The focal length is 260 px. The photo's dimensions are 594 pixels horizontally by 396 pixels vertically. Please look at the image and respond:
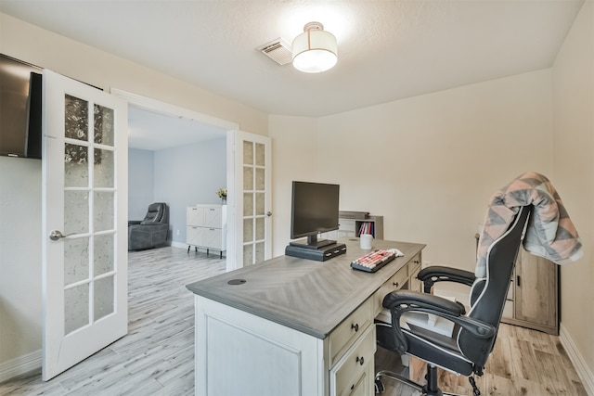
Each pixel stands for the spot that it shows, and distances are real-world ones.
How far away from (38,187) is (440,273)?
9.55ft

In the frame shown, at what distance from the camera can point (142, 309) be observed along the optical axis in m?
2.80

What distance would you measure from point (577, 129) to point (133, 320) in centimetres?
407

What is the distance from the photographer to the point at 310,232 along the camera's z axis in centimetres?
177

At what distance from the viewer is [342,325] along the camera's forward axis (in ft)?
3.21

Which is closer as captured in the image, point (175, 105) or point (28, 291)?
point (28, 291)

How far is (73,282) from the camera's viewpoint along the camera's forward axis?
190 centimetres

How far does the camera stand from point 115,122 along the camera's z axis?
2188 mm

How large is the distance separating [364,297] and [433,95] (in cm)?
301

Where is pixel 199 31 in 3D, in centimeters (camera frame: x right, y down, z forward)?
(-74, -126, 196)

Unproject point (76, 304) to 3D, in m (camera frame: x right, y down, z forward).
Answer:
(-1.63, 0.79, 1.93)

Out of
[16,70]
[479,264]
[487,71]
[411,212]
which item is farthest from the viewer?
[411,212]

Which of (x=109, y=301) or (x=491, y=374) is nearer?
(x=491, y=374)

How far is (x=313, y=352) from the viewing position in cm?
88

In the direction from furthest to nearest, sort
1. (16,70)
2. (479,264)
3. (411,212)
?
1. (411,212)
2. (16,70)
3. (479,264)

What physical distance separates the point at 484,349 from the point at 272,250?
3051mm

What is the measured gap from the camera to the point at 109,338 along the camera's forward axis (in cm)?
212

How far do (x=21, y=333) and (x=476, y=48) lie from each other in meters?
4.13

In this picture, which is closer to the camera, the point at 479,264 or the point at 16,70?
the point at 479,264

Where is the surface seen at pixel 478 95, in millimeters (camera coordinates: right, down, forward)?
(2041, -1149, 2924)

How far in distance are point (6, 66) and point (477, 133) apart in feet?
13.4

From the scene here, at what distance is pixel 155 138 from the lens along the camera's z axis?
18.2 feet

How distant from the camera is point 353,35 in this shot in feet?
6.57
